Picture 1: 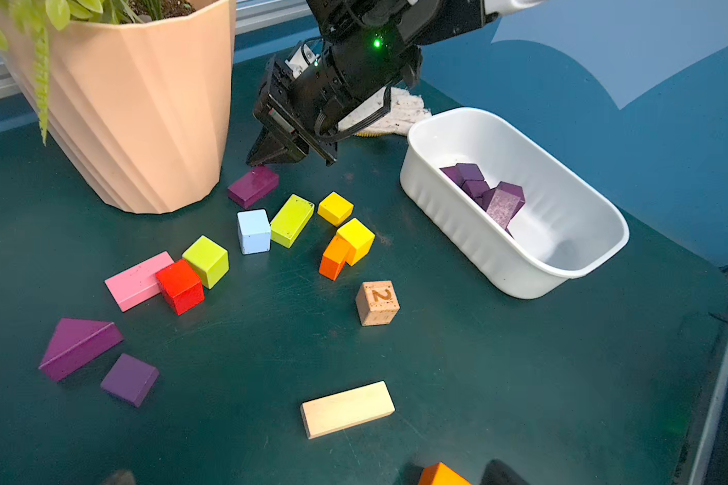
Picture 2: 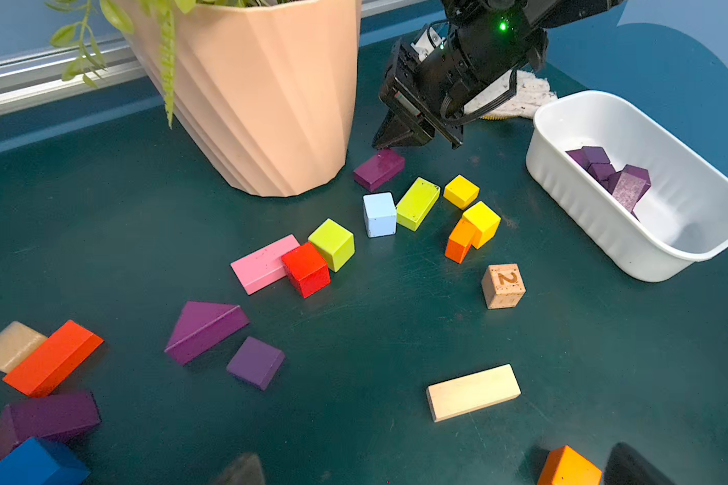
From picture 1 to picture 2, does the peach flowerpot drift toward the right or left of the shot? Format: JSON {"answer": "right"}
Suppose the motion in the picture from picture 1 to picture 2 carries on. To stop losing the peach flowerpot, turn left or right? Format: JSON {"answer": "right"}
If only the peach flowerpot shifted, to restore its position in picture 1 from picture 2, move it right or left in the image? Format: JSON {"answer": "left"}
